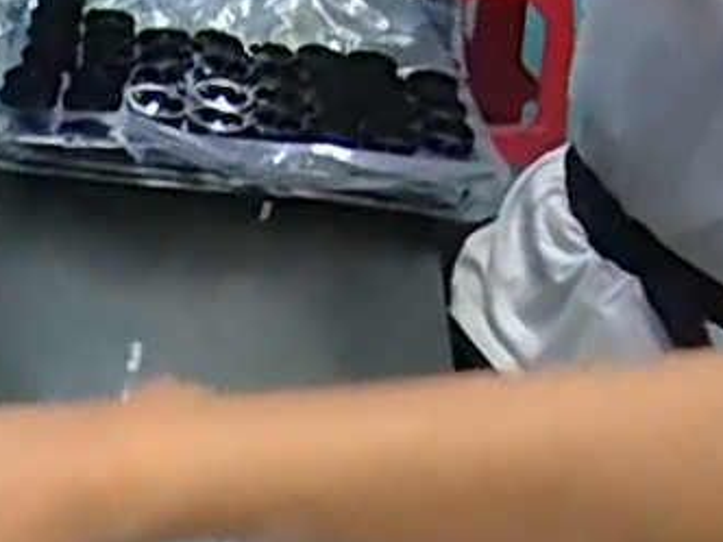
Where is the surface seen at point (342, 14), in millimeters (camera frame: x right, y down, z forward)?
(-13, -178, 900)

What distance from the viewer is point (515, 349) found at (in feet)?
2.795

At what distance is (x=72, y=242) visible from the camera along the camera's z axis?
65.1cm

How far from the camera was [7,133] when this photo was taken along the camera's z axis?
657 mm

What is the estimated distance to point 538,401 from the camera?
340 mm

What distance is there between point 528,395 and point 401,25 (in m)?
0.581

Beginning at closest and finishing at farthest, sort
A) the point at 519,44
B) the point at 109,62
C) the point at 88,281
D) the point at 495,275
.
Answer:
1. the point at 88,281
2. the point at 109,62
3. the point at 495,275
4. the point at 519,44

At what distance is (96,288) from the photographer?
636mm

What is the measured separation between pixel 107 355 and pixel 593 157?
35.2 centimetres

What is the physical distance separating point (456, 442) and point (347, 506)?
34 mm

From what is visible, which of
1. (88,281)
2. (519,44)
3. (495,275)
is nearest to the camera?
(88,281)

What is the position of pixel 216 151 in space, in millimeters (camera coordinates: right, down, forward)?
(-71, -59, 637)

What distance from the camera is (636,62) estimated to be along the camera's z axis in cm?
72.2

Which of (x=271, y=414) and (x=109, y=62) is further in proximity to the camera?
(x=109, y=62)

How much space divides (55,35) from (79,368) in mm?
227

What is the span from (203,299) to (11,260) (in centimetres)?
9.4

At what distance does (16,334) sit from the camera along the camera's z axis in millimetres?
597

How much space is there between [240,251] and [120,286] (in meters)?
0.063

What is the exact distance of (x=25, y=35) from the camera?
2.398 ft

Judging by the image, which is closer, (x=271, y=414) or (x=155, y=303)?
(x=271, y=414)

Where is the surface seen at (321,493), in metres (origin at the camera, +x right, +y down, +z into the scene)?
(-0.011, 0.058, 0.346)

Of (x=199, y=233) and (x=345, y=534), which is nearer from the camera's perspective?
(x=345, y=534)

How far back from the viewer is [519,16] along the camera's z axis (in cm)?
241.0
